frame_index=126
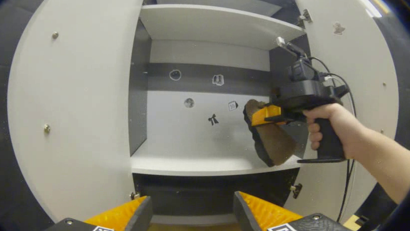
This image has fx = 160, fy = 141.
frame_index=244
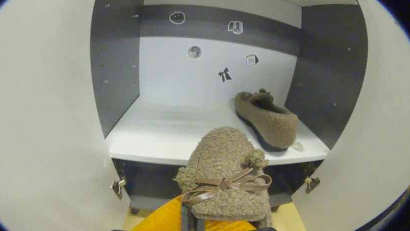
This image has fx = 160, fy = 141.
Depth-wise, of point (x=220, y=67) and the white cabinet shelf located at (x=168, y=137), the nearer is the white cabinet shelf located at (x=168, y=137).
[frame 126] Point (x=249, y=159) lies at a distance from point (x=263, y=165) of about 2 inches.
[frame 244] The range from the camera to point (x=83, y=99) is 8 inches.
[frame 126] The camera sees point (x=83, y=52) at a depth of 6 inches.
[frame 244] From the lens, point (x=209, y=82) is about 23 inches away.
